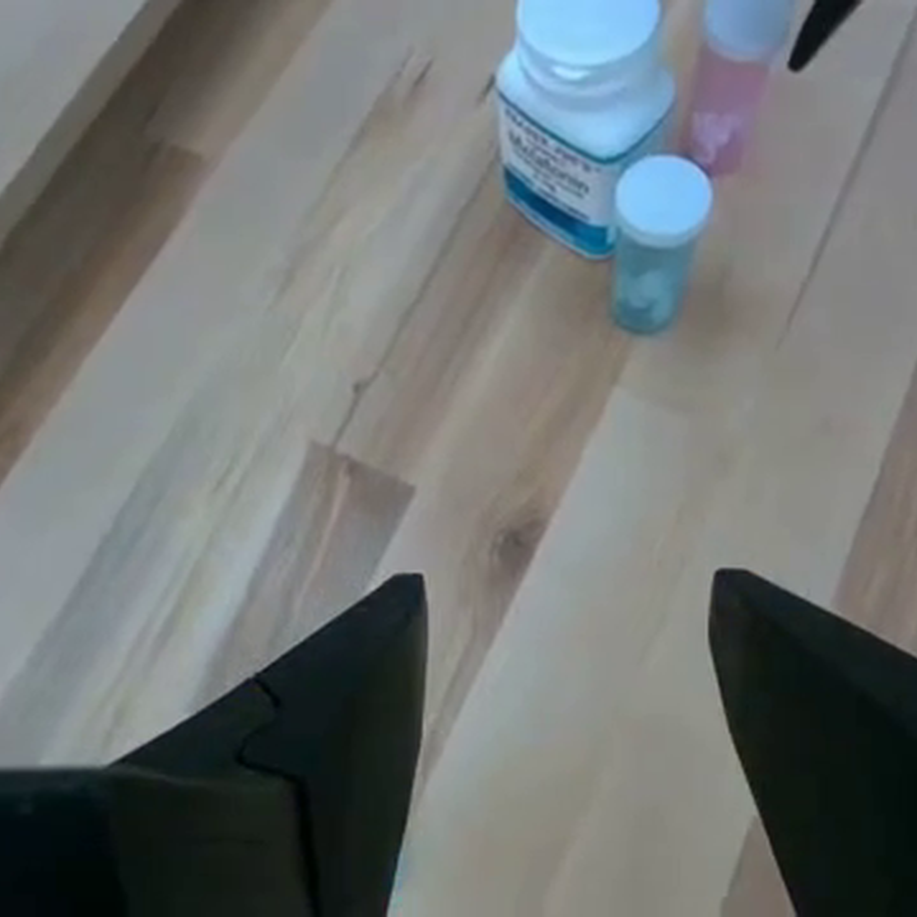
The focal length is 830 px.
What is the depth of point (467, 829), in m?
0.235
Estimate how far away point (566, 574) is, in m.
0.257
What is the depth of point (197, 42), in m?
0.337
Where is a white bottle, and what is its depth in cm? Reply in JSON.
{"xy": [582, 77], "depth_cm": 21.9}
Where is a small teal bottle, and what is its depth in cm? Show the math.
Pixel: (663, 194)
Edge pixels: (616, 244), (695, 246)
Apparent size = sqrt((695 - 616)^2 + (246 - 244)^2) = 79 px
Real size: about 2.2 cm
Distance from the camera = focal length * real size / apparent size = 830 * 2.2 / 79 = 23.1 cm
